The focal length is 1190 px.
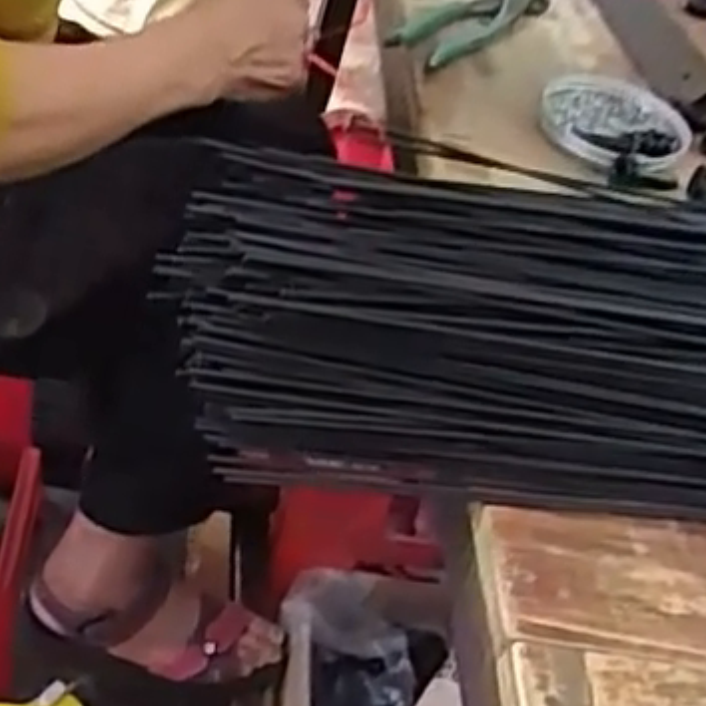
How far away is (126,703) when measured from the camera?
1.195 meters

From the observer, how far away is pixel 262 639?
1071mm

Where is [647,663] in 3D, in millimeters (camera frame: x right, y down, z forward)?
(112, 120, 464)

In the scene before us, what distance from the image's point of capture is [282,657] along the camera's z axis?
1.072m

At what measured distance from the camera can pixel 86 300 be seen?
2.653 ft

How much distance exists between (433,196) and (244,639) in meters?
0.604

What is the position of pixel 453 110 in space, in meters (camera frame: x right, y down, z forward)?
(0.058, -0.144, 0.769)

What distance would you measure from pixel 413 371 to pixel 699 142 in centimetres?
34.2

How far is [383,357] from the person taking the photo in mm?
511

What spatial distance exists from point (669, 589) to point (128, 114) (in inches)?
16.79

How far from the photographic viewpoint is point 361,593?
1100 millimetres

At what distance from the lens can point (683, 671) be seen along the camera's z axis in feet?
1.532

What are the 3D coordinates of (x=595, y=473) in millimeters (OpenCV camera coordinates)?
(102, 53, 528)

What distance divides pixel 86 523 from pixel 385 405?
52.9cm

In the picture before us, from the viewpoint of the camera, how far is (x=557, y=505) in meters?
0.521

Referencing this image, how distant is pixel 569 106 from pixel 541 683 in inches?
17.27

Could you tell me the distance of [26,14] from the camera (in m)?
0.733
